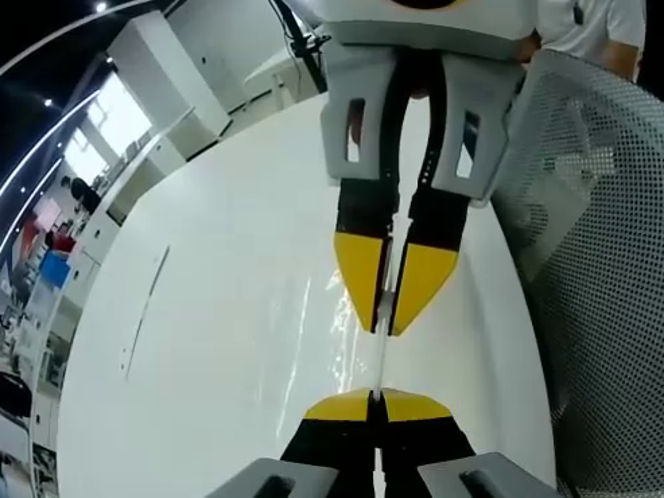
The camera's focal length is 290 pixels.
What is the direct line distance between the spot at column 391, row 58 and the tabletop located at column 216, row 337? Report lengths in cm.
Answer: approx 34.8 centimeters
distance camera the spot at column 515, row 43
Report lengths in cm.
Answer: Roughly 6.8 centimeters from the viewpoint.
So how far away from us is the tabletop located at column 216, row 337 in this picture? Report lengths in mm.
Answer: It's roughly 333 millimeters from the lens.
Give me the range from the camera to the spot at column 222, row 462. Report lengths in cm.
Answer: 22.4 centimeters or so.
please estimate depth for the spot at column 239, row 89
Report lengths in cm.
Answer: The depth is 426.7 centimeters.
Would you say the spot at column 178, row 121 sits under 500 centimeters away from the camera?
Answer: Yes
